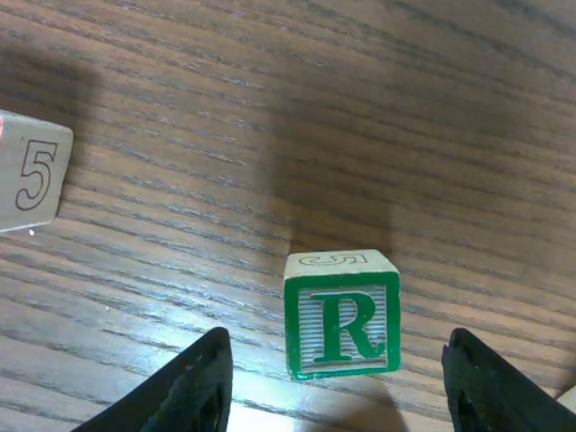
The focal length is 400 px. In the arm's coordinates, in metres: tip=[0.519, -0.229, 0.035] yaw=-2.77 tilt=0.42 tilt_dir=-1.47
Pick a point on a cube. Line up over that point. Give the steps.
Cube: at (342, 309)
Spot straight below the gripper: (329, 342)
Offset right in the image ≈ 0.003 m
Offset up in the image ≈ 0.008 m
Image right, in the arm's axes = (cos(yaw), sin(yaw)) = (cos(-2.77), sin(-2.77)) = (-0.932, -0.363)
Image up, in the arm's axes = (-sin(yaw), cos(yaw)) = (0.363, -0.932)
Move = offset right × image right + offset up × image up = 0.003 × (-0.932, -0.363) + 0.008 × (0.363, -0.932) = (0.000, -0.009) m
New position = tip + move = (0.519, -0.229) + (0.000, -0.009) = (0.519, -0.238) m
Distance to move = √(0.000² + (-0.009)²) = 0.009 m
Lined up already (within 0.02 m)? 0.009 < 0.02, so yes
